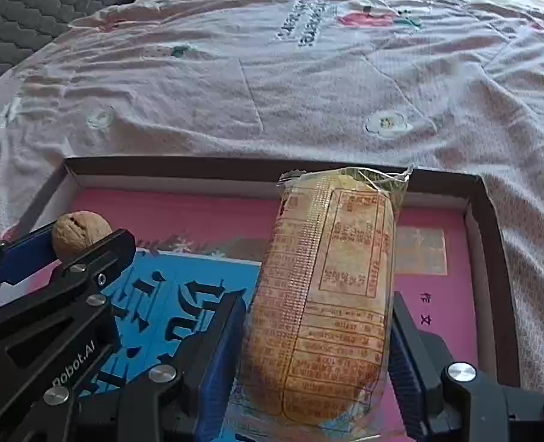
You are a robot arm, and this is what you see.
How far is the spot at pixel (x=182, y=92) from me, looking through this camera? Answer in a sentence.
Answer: From where the picture was taken, the spot at pixel (x=182, y=92) is about 12.4 inches away.
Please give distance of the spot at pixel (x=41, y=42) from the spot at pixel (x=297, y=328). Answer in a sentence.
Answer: The straight-line distance between the spot at pixel (x=41, y=42) and the spot at pixel (x=297, y=328) is 31.7 inches.
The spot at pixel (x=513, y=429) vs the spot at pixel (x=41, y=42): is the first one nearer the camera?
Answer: Yep.
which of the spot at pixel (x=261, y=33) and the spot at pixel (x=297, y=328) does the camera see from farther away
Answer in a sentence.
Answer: Ranking the spot at pixel (x=261, y=33) and the spot at pixel (x=297, y=328) by depth, the farther comes out as the spot at pixel (x=261, y=33).
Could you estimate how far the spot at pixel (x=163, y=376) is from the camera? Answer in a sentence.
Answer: In camera coordinates, the spot at pixel (x=163, y=376) has a depth of 3.0 inches.
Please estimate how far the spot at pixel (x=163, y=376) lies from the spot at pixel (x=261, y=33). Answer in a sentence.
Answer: The vector from the spot at pixel (x=163, y=376) to the spot at pixel (x=261, y=33) has a length of 15.6 inches.
